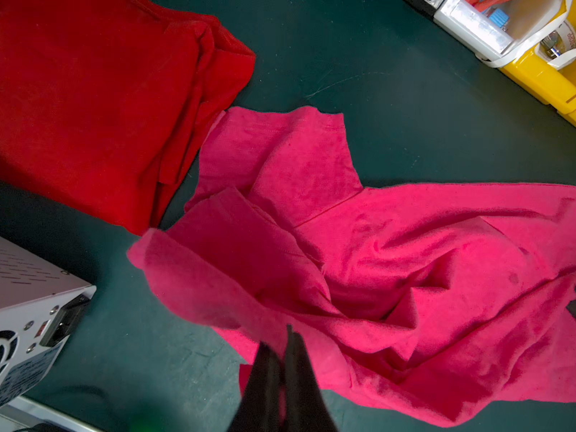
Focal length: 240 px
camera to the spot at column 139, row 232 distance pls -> approximately 9.1 in
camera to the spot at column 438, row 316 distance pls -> approximately 12.0 in
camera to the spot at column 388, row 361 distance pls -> approximately 11.2 in
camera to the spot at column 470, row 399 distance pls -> approximately 10.7 in
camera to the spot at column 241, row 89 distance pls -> approximately 10.9 in
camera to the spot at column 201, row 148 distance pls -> approximately 10.5 in
